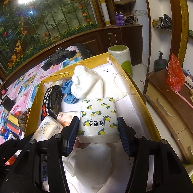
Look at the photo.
Depth estimate for the white stool at (121,58), please. (in inches) A rough figure will do.
38
does the camera sit more than 90 inches from the point at (113,53)
(yes/no)
No.
Looking at this photo, is the point at (68,136) or the low wooden cabinet at (173,104) farther from where the picture was taken?
low wooden cabinet at (173,104)
Depth of the point at (34,135) from the viewer (inches)? A rough figure will do.
5
am i right that the point at (97,175) is further from camera than the point at (89,82)
(yes/no)
No.
Depth order question: does the point at (123,52) come after the point at (128,152) going away from the camera? (yes/no)
Yes.
